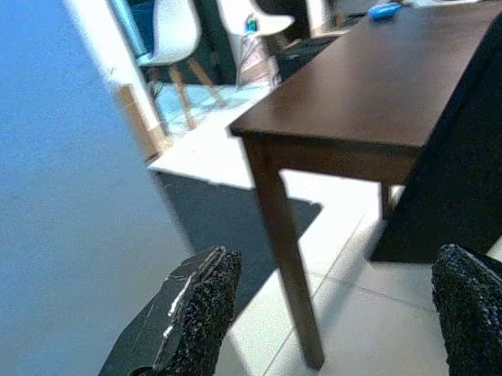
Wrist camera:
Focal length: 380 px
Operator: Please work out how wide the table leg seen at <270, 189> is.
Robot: roughly 4.5 centimetres
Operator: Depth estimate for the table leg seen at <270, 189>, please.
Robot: roughly 58.7 centimetres
